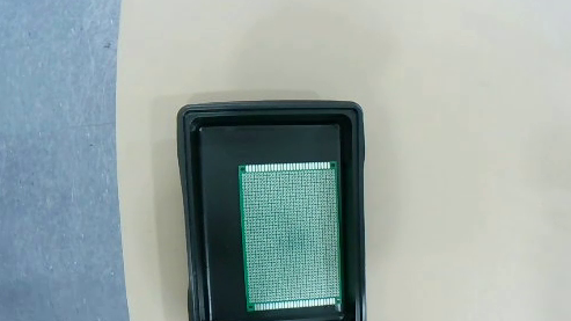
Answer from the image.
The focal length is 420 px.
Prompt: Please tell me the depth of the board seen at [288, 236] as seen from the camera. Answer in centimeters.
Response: Somewhere near 33.8 centimeters.

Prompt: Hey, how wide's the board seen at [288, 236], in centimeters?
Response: I'd estimate 8.0 centimeters.

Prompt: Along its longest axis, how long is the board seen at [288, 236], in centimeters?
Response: I make the board seen at [288, 236] about 12.0 centimeters.

